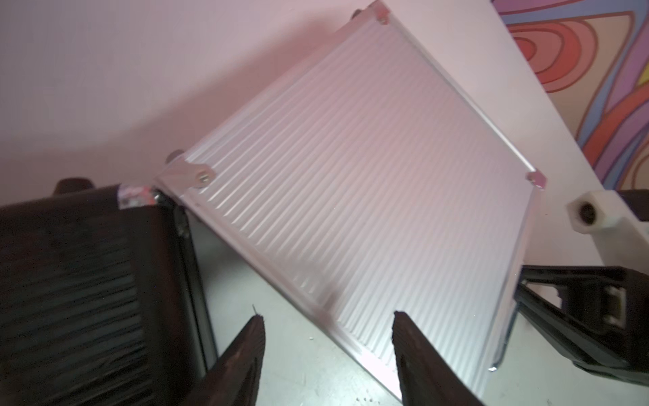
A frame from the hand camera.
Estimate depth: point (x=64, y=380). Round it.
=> 8 cm
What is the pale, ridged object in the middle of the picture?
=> A ridged flat panel
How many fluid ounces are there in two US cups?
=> Two US cups hold 16 US fluid ounces.
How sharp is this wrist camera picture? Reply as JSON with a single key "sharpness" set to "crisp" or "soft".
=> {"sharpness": "soft"}
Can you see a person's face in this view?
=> No, none visible.
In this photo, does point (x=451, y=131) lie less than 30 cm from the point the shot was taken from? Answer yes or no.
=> yes
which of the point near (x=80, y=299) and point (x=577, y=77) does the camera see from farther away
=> point (x=577, y=77)
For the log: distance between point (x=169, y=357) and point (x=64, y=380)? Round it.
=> 3 cm
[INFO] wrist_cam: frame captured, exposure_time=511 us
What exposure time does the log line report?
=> 511 us
